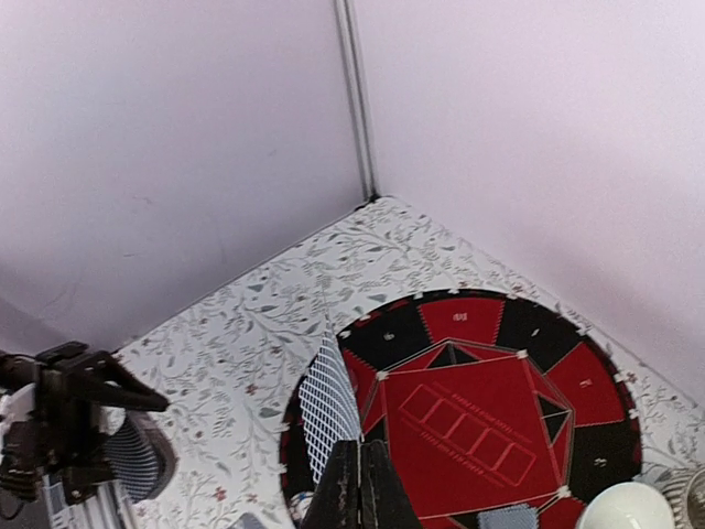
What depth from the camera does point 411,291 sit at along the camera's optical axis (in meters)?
0.612

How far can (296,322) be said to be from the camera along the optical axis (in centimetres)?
59.9

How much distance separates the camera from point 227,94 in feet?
1.859

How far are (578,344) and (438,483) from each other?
289mm

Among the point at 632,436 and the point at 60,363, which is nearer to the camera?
the point at 60,363

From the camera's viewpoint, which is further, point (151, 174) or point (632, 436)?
point (151, 174)

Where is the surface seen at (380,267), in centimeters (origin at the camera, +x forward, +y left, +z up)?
(66.2, -4.6, -0.8)

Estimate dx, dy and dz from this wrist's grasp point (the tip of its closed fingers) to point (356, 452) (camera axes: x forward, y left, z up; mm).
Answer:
(-8, 1, 5)

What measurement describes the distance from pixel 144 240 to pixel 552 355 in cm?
69.7

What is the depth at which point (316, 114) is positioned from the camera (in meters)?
0.688

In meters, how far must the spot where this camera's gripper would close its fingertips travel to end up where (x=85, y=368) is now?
0.228

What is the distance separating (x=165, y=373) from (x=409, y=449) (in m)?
0.406

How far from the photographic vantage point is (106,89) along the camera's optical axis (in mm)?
441

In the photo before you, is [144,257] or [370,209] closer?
[144,257]

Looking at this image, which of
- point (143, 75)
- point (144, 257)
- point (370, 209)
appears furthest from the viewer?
point (370, 209)

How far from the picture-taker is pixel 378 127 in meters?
0.728

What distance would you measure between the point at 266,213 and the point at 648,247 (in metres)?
0.660

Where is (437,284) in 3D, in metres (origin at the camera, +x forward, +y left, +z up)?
(0.613, -0.139, -0.036)

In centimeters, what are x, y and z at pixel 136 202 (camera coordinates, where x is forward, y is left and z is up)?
(56.4, 37.4, 10.4)

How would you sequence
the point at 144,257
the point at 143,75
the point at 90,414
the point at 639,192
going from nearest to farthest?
the point at 90,414 → the point at 639,192 → the point at 143,75 → the point at 144,257

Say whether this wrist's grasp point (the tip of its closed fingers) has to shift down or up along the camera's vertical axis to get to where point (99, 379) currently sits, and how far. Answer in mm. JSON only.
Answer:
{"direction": "down", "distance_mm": 29}

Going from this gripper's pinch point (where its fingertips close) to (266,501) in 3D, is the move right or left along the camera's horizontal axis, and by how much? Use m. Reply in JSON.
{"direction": "left", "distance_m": 0.111}

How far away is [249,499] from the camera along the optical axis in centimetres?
39.6

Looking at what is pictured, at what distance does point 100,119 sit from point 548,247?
0.714 metres

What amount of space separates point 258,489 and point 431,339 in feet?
1.047

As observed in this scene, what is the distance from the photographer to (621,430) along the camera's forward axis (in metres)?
0.373

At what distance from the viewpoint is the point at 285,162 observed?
705 mm
